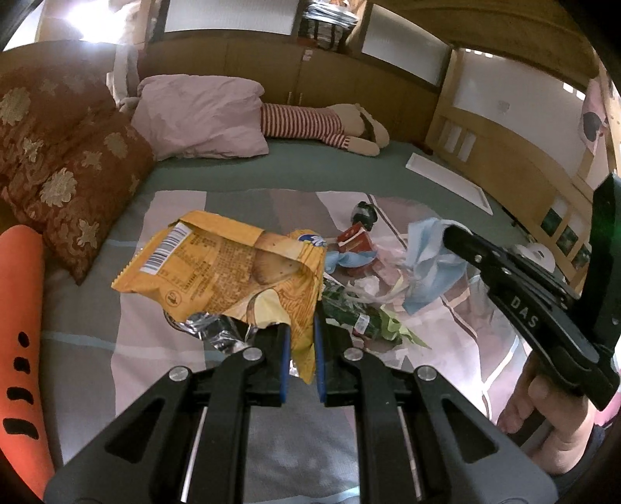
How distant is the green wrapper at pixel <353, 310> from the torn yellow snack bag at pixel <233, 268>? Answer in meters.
0.219 m

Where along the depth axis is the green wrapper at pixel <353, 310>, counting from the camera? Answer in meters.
0.303 m

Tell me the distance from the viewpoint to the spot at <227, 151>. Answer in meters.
0.667 m

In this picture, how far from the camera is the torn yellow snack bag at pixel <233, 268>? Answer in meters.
0.125 m

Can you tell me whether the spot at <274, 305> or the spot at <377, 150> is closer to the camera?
the spot at <274, 305>

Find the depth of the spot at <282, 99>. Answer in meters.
1.115 m

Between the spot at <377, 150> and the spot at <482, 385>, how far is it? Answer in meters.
0.993 m

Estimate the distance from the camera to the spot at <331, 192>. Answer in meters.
0.630 m

